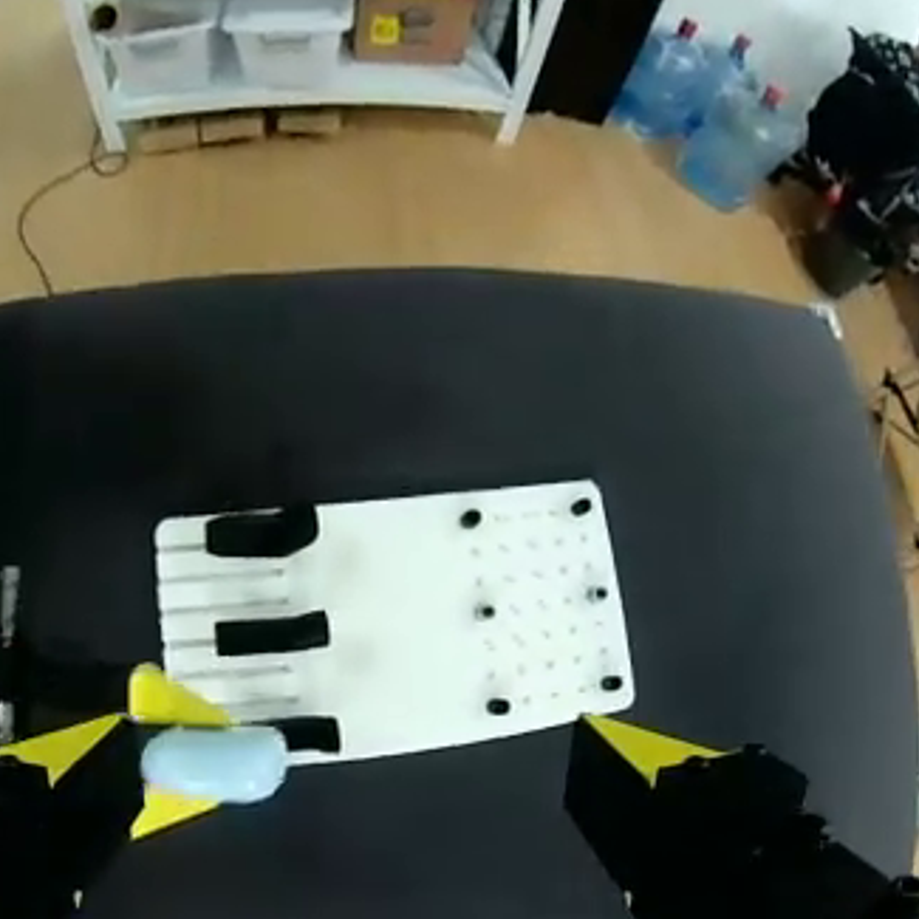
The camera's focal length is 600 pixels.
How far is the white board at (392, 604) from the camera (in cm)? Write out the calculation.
Real size ≈ 15.5 cm
Edges: (383, 502), (406, 750)
Size in pixels = √((406 − 383)² + (750 − 502)²) = 249 px
Distance from the camera = focal length × real size ÷ size in pixels = 600 × 15.5 ÷ 249 = 37.3 cm
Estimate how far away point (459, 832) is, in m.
0.34
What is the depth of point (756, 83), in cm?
123.8
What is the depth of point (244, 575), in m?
0.36
